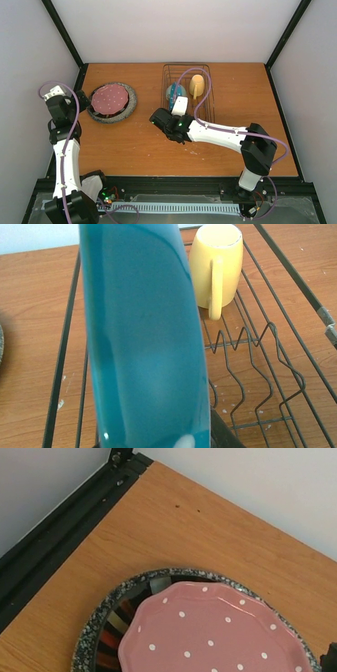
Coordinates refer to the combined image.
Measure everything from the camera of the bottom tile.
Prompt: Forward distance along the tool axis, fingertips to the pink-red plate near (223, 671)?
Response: about 0.182 meters

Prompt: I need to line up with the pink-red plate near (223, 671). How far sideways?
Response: 0.069 meters right

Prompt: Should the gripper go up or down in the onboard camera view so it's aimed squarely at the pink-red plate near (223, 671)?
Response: down

